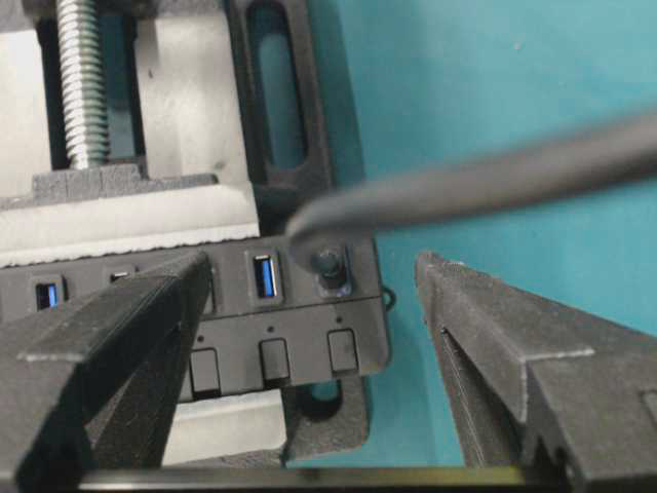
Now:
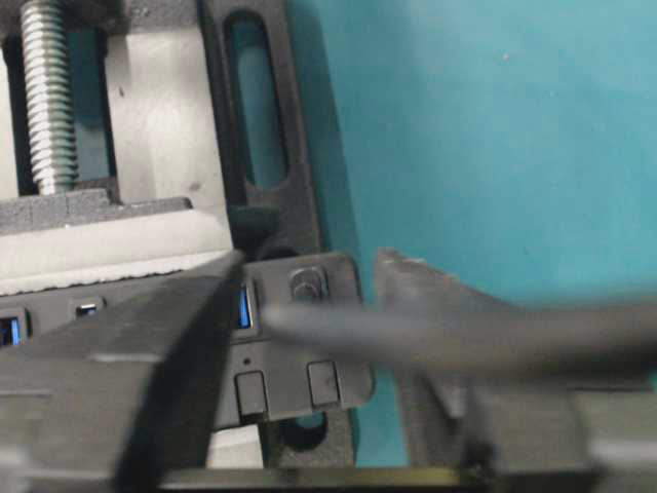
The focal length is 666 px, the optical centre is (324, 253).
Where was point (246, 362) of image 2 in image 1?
[270, 329]
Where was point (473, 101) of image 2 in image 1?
[485, 89]
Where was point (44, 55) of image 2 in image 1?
[78, 37]
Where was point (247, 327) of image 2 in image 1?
[272, 296]
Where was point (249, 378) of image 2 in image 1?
[273, 345]
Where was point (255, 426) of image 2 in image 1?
[278, 391]
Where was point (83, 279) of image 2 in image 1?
[116, 249]
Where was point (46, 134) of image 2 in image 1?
[80, 111]
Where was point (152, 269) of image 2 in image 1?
[181, 241]
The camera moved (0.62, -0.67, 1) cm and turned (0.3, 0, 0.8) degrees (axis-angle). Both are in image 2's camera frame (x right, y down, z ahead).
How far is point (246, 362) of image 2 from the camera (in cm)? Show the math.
Same point in image 1: (270, 329)
Lens distortion: small
Without the rotation = (270, 329) rotated by (-0.3, 0, -0.8) degrees = (271, 333)
Shift in y = 333 - 362 = -29 px
Pixels from centre = 333 - 253 = 80 px
Depth = (focal length × move down - pixels from centre × move ahead) / shift = (666 × (-0.67) - 80 × 1) / (-29) = (-446.22 - 80) / (-29) = -526.22 / (-29) = 18.1 cm
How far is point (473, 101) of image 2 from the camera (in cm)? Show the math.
Same point in image 1: (485, 89)
Lens distortion: small
Without the rotation = (485, 89) rotated by (-0.3, 0, -0.8) degrees = (483, 90)
Shift in y = 90 - 101 = -11 px
Pixels from centre = 90 - 253 = -163 px
Depth = (focal length × move down - pixels from centre × move ahead) / shift = (666 × (-0.67) - (-163) × 1) / (-11) = (-446.22 - (-163)) / (-11) = -283.22 / (-11) = 25.7 cm
